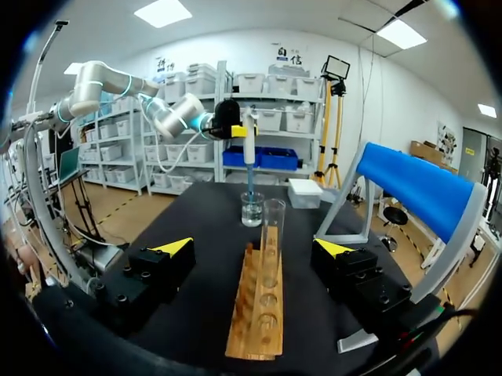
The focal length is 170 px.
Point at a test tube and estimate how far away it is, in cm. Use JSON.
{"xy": [271, 268], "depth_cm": 17.5}
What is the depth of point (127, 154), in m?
2.532
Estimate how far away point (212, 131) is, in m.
0.426
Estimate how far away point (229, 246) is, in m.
0.377
